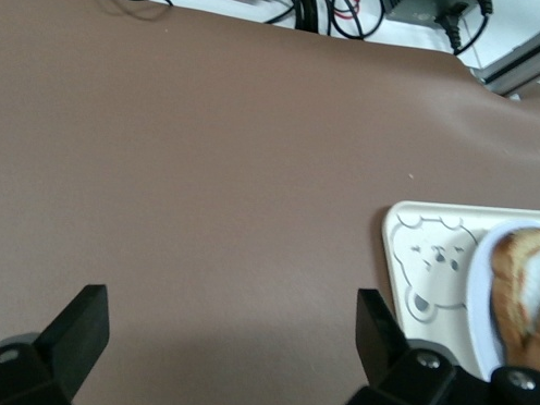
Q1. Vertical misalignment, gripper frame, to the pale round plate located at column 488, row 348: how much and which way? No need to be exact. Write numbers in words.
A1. Thirteen centimetres down.

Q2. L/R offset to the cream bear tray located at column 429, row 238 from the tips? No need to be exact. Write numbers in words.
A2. Eighteen centimetres right.

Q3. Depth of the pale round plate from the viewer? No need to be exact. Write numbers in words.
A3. Thirty-eight centimetres.

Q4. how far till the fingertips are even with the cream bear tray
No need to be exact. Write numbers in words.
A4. Twenty-six centimetres.

